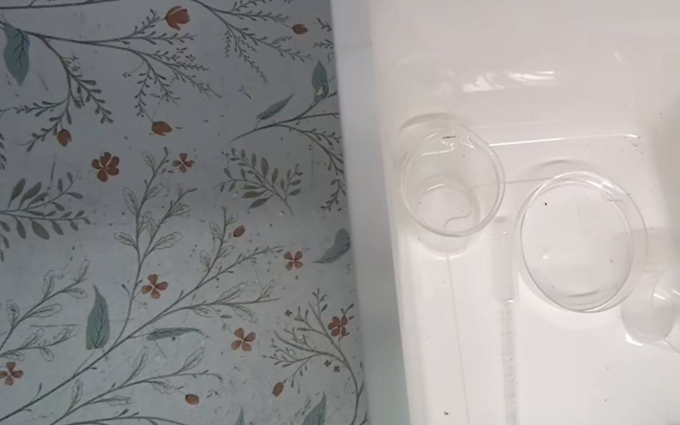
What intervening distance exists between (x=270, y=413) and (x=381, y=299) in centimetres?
19.4

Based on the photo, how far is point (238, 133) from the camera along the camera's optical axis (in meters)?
0.36

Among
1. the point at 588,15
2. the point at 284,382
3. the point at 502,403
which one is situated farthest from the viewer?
the point at 284,382

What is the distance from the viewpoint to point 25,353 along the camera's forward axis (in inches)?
13.72

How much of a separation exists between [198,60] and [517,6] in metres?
0.23

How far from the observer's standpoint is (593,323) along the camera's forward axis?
1.009 ft

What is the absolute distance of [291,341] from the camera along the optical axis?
0.33 m

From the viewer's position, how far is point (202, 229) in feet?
1.16

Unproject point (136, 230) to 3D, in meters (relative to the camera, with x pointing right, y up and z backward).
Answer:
(-0.120, -0.012, -0.358)

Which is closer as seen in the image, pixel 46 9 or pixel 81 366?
pixel 81 366

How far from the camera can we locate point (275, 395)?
1.068 feet

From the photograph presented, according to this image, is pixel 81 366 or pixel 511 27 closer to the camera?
pixel 511 27

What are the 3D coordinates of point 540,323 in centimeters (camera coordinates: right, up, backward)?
(13.5, -7.0, -31.2)

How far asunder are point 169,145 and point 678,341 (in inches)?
14.41

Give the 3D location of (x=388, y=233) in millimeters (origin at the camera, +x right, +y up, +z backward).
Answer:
(17, -7, -165)

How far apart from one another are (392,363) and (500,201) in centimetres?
20.5

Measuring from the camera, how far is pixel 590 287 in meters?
0.31

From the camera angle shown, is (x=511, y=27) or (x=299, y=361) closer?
(x=511, y=27)

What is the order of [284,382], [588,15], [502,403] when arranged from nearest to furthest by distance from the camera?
[588,15] → [502,403] → [284,382]

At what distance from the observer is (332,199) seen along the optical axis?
0.35 m

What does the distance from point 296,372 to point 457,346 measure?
0.10m

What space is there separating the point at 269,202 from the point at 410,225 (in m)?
0.09

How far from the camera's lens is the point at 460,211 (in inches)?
13.16
